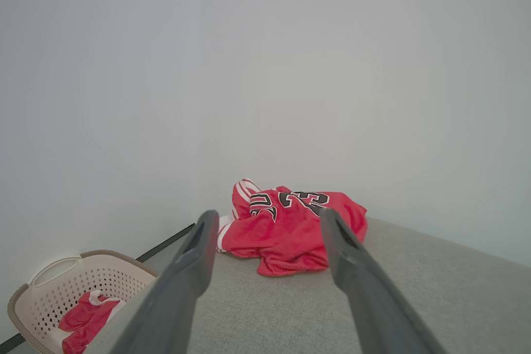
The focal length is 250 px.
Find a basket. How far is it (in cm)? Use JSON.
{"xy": [44, 288], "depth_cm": 56.5}
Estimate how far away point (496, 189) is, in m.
0.554
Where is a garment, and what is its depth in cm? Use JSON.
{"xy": [293, 231], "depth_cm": 34.6}
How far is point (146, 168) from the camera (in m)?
0.779
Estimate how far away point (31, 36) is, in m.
0.465
